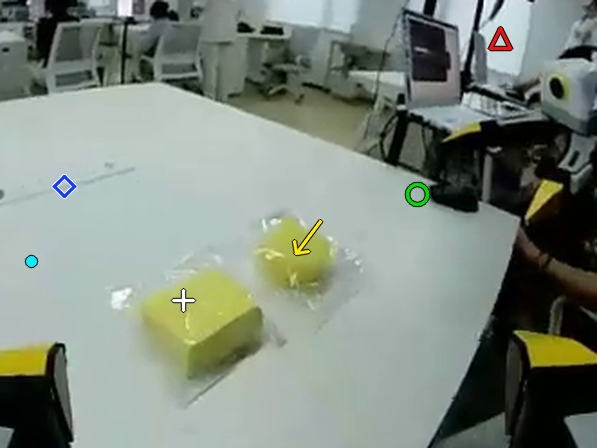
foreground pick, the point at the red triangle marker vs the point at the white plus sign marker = The point at the white plus sign marker
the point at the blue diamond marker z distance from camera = 0.501 metres
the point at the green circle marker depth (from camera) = 0.694 metres
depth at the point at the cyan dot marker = 0.356 metres
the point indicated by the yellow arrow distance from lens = 0.406 metres
